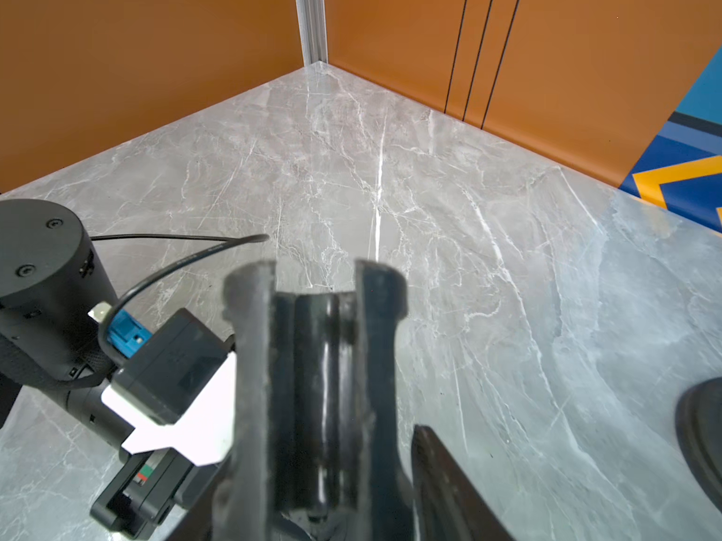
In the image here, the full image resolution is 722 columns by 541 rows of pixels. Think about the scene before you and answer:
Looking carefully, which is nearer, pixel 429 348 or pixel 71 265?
pixel 71 265

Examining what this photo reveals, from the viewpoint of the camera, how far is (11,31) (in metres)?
0.374

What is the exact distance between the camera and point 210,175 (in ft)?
1.424

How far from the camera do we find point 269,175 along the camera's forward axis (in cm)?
43.2

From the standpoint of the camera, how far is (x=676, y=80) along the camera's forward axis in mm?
348

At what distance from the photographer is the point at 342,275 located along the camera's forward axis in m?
0.331

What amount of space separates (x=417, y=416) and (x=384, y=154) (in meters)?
0.336

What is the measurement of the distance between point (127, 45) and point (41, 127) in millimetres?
177

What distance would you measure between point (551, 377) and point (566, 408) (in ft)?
0.074

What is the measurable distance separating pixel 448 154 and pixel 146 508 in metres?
0.461

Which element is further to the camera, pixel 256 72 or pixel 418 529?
pixel 256 72

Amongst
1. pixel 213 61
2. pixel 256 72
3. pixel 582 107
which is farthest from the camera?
pixel 256 72

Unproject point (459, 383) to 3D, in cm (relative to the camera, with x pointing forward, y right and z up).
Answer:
(26.6, 7.9, -8.6)

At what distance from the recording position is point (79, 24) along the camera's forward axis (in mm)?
415

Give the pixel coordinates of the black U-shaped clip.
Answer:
(323, 378)

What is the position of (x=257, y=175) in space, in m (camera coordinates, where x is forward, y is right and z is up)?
(0.433, -0.147, 0.125)

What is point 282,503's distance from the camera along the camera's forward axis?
0.205ft

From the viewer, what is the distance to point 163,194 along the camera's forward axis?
1.349 ft
